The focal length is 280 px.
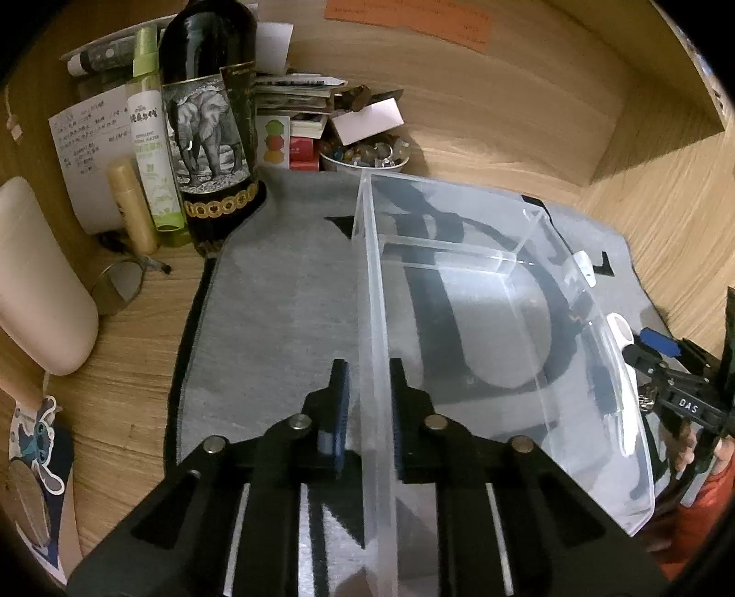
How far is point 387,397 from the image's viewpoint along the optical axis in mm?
94

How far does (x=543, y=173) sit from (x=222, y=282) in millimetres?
518

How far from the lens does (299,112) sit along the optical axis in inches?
8.23

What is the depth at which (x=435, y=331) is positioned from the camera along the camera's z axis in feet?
0.67

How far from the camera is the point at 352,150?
27.7cm

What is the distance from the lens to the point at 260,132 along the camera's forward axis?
0.22m

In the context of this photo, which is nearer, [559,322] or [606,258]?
[559,322]

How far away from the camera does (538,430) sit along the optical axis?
163 millimetres

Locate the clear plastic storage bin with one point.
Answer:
(506, 322)

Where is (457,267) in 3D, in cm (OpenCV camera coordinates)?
(8.3, -2.7, 25.0)

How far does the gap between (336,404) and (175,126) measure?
19.1cm

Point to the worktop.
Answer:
(115, 381)

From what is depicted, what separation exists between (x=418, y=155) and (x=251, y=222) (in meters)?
0.28

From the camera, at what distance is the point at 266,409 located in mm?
150

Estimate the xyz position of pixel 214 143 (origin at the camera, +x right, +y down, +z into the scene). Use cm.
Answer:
(-10.2, -10.2, 14.7)

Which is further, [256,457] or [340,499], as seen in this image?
[340,499]

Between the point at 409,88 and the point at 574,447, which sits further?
the point at 409,88

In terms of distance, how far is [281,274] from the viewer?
0.21 meters

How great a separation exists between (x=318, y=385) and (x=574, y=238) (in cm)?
42.1
